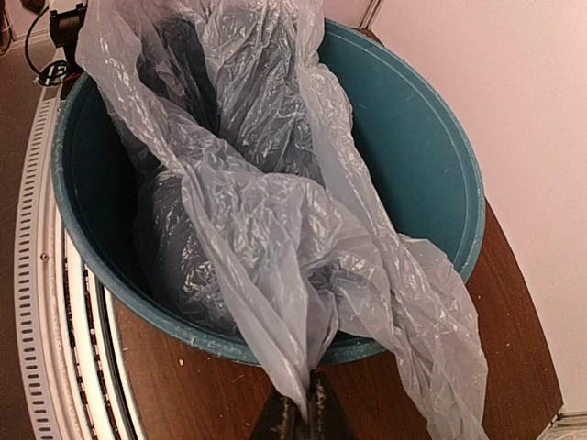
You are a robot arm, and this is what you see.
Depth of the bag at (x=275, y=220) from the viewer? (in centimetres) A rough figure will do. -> 10 cm or so.
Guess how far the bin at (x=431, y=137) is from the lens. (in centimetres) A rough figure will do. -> That's 21 cm.
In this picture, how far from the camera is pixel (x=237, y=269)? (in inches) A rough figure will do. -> Close to 4 in.
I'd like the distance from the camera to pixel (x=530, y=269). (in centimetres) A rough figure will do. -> The depth is 51 cm.
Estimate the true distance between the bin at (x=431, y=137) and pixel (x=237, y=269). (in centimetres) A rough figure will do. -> Looks like 18 cm.
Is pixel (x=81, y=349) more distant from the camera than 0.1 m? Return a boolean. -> True
